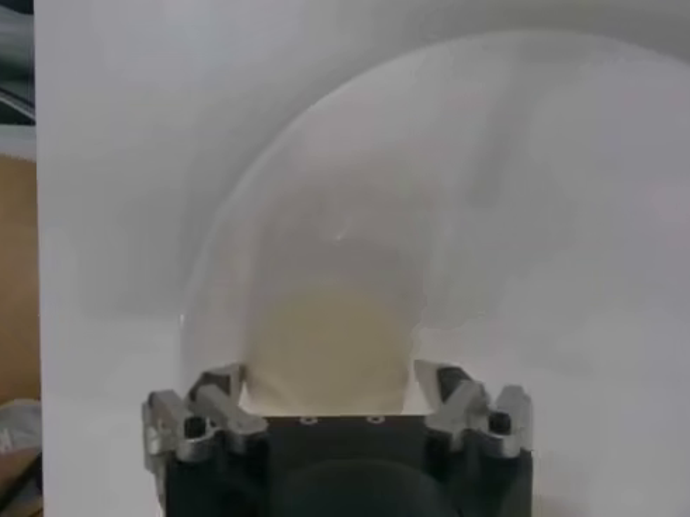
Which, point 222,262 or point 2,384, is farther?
point 2,384

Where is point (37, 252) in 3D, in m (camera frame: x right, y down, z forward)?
(-0.687, -0.014, 0.988)

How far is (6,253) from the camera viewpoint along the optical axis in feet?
3.24

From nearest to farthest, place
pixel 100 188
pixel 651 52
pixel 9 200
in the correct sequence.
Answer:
pixel 651 52 < pixel 100 188 < pixel 9 200

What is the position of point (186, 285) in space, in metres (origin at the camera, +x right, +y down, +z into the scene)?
(-0.081, 0.014, 0.231)

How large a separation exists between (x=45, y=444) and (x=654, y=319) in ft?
1.05

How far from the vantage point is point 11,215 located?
976 mm

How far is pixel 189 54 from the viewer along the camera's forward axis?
0.22 metres

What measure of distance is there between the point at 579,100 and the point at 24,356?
120.5 centimetres

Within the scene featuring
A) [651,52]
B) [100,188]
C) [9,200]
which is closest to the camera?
[651,52]

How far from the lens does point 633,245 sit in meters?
0.23

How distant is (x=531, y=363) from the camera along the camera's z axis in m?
0.24

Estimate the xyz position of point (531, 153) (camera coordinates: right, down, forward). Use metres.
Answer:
(0.084, -0.047, 0.218)

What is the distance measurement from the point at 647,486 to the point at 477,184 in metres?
0.18

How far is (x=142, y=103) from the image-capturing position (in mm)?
219

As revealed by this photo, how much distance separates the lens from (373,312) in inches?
9.56

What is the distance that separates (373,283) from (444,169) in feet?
0.20

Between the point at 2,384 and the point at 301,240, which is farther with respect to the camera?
the point at 2,384

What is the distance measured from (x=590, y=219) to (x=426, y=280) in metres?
0.08

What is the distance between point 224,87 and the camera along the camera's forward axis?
21.9cm

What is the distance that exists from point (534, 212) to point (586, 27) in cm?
8.7

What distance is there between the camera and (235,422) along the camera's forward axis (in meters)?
0.15
